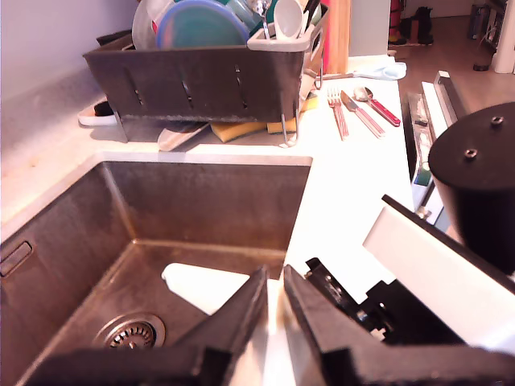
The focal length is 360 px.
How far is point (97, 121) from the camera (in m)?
0.641
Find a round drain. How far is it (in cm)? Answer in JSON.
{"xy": [134, 330], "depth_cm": 53.7}
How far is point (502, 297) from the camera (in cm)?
11.1
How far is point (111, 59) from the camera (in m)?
0.518
